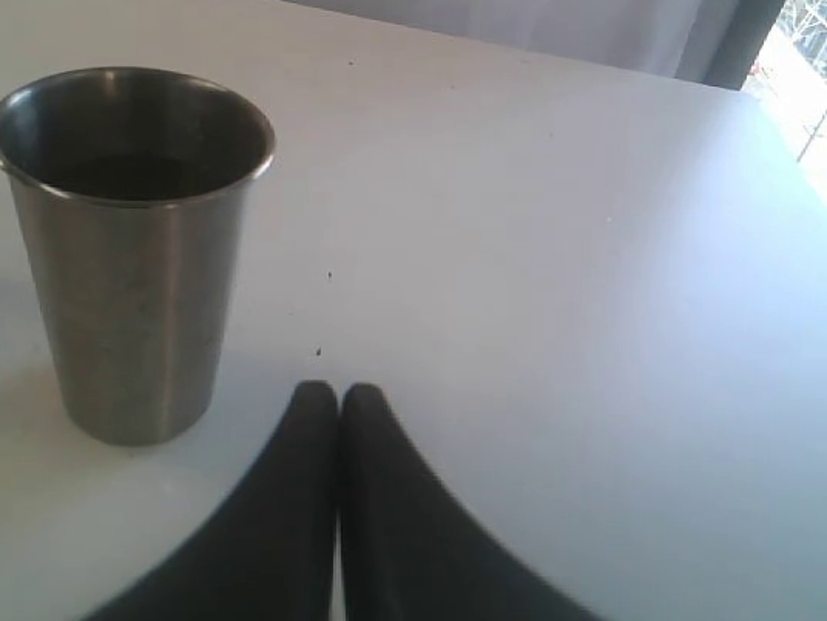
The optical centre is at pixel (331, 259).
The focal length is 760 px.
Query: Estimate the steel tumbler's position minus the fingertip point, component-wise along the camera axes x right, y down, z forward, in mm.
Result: [-59, -37, 102]
